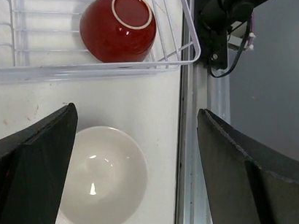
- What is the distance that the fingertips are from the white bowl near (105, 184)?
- About 27.2 centimeters straight-line.
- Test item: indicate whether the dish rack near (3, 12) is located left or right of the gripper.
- Left, I think.
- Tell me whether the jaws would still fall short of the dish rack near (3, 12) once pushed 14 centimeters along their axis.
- Yes
